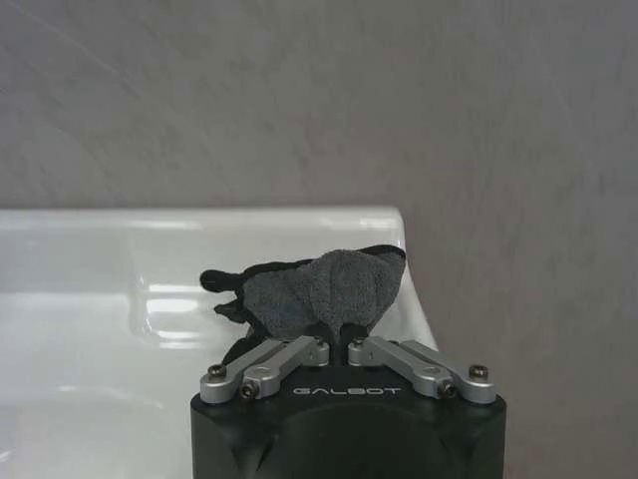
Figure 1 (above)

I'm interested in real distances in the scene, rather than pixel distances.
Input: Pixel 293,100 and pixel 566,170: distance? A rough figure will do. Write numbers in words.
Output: Twenty-four centimetres.
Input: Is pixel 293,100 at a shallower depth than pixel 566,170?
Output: Yes.
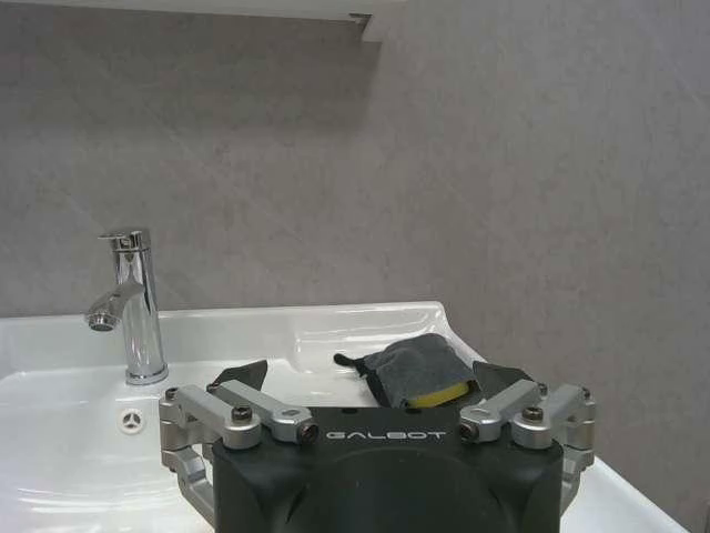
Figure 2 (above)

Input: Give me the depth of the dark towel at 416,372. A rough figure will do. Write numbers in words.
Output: Forty-five centimetres.
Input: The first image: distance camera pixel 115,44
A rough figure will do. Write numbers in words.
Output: Twenty-five centimetres.
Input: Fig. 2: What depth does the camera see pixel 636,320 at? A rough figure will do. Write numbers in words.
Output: Seventy-one centimetres.
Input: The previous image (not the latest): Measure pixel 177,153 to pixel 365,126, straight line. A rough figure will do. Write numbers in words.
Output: Fourteen centimetres.
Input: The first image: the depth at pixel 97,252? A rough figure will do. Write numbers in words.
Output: Thirty-one centimetres.
